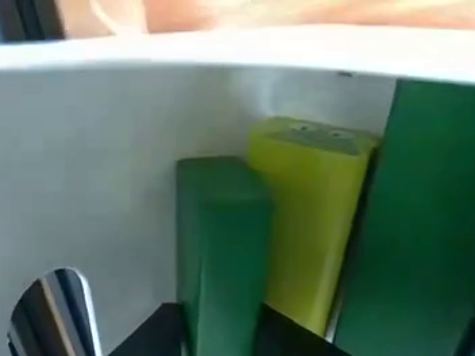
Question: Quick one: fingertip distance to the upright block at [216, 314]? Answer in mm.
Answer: 21mm.

